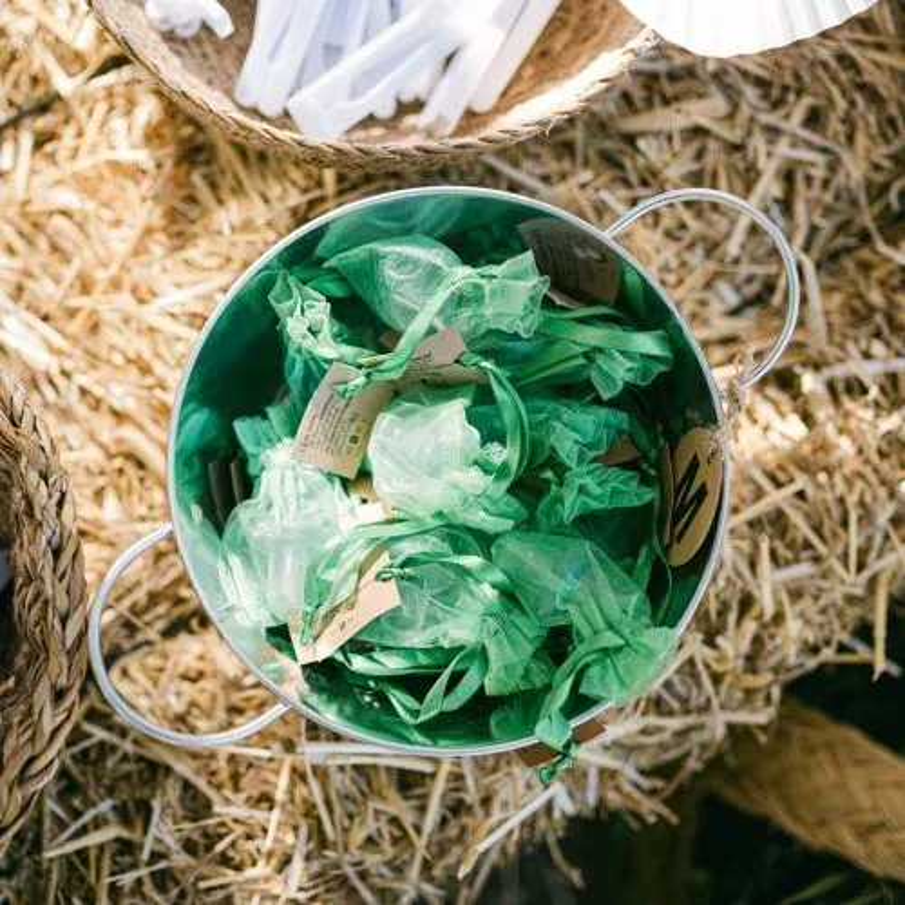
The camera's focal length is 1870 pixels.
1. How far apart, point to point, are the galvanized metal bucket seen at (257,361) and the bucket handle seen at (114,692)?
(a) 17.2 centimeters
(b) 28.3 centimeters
a
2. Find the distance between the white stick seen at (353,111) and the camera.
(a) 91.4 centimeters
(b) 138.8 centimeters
a
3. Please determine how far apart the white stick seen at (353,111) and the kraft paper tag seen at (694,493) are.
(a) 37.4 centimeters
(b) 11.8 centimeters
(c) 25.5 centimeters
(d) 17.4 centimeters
c
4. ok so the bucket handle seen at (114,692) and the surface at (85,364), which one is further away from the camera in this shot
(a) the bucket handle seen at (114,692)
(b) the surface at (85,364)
b
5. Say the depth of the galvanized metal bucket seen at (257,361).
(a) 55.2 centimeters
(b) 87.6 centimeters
b
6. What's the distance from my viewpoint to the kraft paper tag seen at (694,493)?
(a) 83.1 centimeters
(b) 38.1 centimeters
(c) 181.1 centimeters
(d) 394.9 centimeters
a
